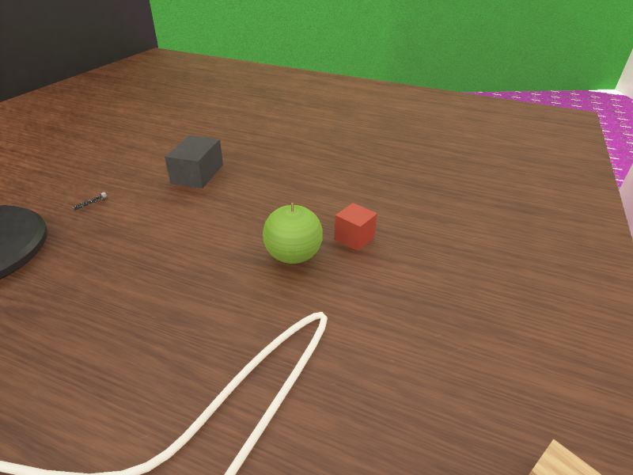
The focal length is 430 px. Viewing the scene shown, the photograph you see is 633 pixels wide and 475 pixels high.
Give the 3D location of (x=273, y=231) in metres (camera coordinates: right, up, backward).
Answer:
(-0.047, 0.006, -0.467)

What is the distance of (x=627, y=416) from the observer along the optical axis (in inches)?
14.08

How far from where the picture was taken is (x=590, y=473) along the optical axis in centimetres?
28.9

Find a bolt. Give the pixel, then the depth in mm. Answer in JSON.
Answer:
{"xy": [101, 196], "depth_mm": 593}

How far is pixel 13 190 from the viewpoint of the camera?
0.616 m

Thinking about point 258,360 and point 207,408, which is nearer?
point 207,408

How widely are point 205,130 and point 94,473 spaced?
1.994ft

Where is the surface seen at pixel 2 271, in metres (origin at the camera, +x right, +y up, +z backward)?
(-0.338, -0.036, -0.465)

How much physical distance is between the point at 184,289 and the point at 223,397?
0.482 ft

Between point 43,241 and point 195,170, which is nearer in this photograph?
point 43,241

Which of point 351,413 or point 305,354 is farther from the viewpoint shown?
point 305,354

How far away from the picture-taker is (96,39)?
1052 millimetres

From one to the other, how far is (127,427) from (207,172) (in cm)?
38.5

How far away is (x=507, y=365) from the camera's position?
395 millimetres

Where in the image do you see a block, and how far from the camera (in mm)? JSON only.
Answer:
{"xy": [194, 161], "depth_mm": 605}

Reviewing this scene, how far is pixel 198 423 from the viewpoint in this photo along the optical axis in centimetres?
33.9

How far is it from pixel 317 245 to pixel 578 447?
11.53 inches

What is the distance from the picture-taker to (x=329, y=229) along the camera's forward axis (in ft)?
1.826

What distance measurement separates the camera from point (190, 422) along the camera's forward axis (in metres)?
0.346
